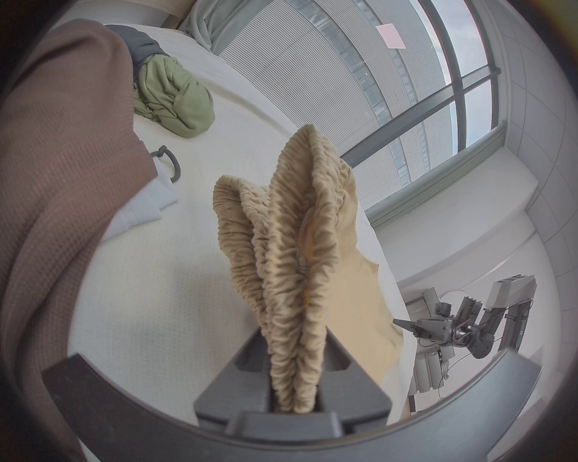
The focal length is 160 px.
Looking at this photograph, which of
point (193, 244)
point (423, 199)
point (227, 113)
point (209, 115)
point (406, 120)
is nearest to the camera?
point (193, 244)

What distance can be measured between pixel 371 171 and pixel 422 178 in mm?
675

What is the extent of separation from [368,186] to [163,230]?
1817 millimetres

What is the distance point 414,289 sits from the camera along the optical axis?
5.915ft

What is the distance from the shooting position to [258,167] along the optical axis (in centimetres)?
22.0

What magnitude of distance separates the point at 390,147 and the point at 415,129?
0.336 m

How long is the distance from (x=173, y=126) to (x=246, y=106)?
278 millimetres

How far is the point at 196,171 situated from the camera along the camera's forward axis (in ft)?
0.425

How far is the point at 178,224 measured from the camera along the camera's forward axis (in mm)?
97

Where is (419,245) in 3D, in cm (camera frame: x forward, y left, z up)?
(154.3, -158.3, -17.3)

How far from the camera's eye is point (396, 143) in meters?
1.166

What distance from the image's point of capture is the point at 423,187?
1.410 m

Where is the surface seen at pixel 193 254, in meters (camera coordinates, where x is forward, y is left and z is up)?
(0.096, 0.065, -0.016)

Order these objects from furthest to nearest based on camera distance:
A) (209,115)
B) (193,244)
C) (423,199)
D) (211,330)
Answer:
1. (423,199)
2. (209,115)
3. (193,244)
4. (211,330)

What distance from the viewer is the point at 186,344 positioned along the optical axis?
6.4 centimetres

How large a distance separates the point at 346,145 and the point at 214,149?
57.18 inches

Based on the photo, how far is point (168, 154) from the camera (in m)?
0.106

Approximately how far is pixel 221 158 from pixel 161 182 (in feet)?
0.287

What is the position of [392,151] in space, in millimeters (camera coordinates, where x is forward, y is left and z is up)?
(1235, -1001, 770)

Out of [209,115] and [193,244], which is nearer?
[193,244]

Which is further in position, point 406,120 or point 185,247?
point 406,120

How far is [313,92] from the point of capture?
0.882 meters

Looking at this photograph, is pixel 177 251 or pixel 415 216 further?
pixel 415 216
